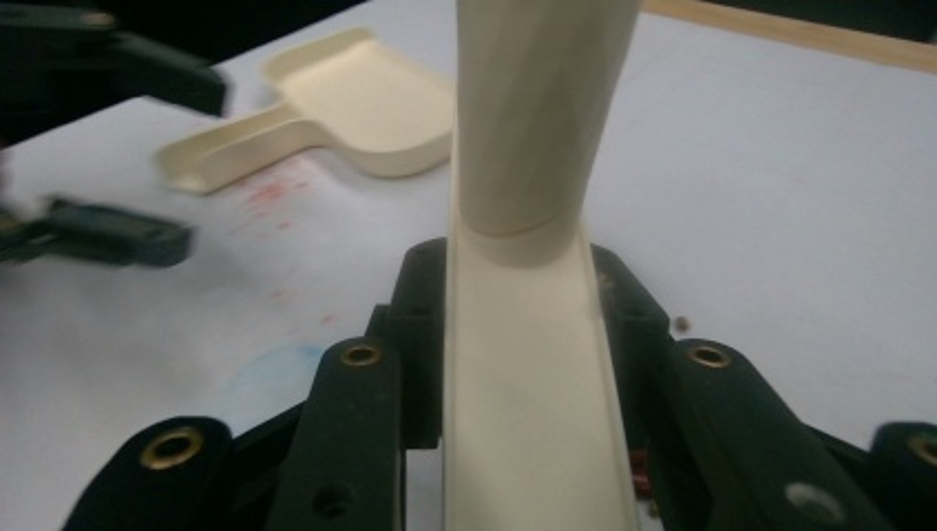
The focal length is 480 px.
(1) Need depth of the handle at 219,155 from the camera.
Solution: 256 millimeters
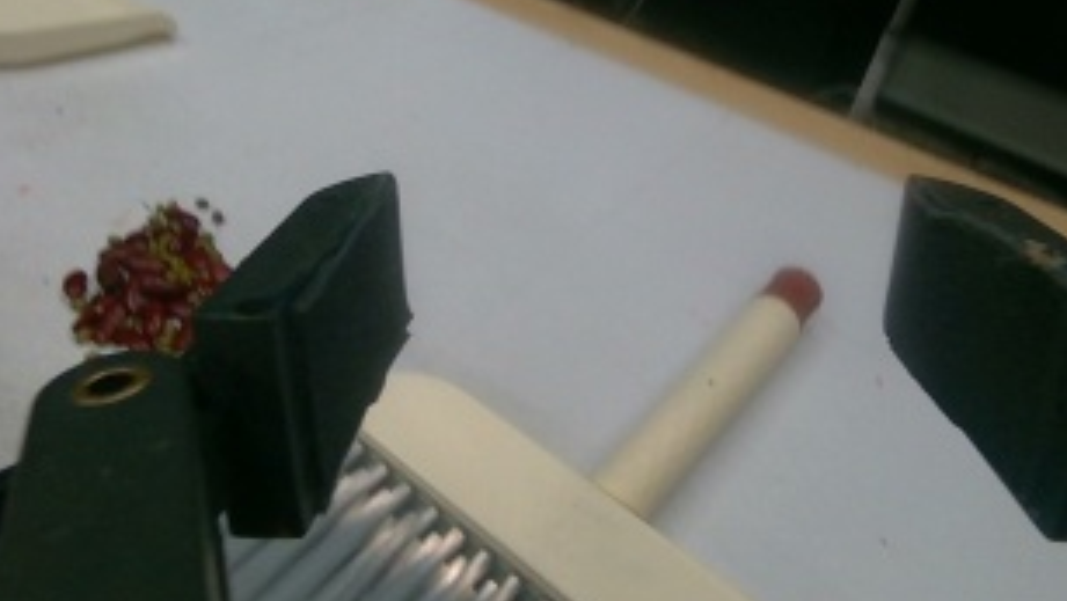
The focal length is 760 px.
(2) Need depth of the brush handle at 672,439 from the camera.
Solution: 249 millimeters
